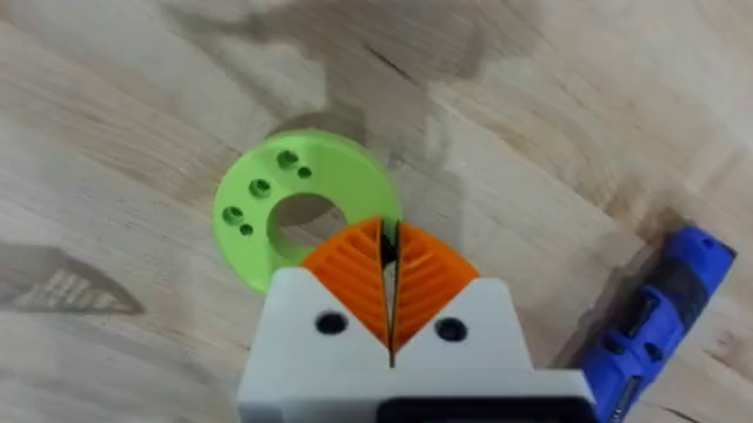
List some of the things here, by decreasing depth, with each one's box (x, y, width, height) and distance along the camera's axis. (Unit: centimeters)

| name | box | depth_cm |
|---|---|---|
| blue power tool | [580, 226, 157, 197] | 30.8 |
| green plastic ring | [213, 129, 188, 164] | 18.2 |

